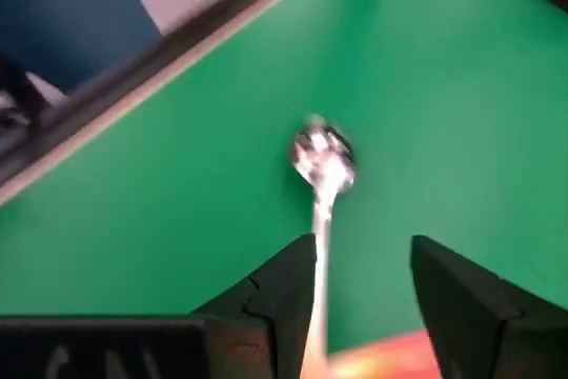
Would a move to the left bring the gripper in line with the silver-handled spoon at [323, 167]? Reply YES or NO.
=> YES.
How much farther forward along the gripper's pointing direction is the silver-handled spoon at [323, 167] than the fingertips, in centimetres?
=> Approx. 6.2 cm.
